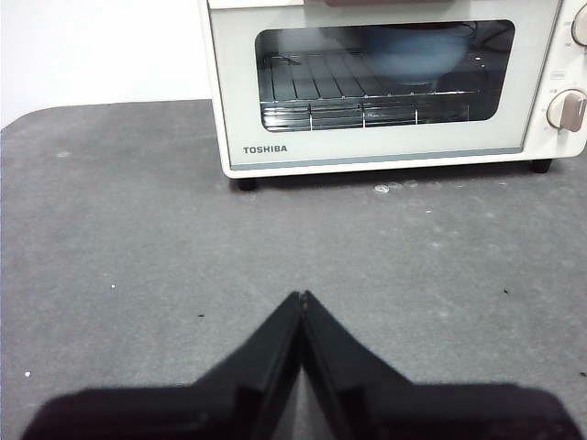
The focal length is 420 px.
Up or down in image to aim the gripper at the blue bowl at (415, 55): up
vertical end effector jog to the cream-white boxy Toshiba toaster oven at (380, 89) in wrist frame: up: 50 millimetres
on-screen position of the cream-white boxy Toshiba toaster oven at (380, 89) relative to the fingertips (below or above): above
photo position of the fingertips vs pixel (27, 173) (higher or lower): lower
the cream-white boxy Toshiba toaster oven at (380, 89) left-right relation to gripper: right
